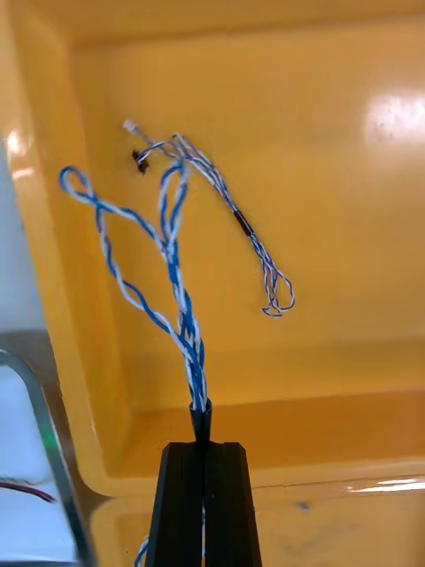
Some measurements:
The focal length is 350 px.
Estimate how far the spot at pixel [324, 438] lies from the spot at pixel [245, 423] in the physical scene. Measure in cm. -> 5.9
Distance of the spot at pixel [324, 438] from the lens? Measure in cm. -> 25.1
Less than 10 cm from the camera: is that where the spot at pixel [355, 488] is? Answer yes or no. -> no
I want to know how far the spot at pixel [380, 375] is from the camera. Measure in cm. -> 28.4
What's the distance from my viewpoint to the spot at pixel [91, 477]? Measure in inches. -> 9.1
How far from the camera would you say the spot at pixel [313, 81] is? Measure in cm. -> 22.1
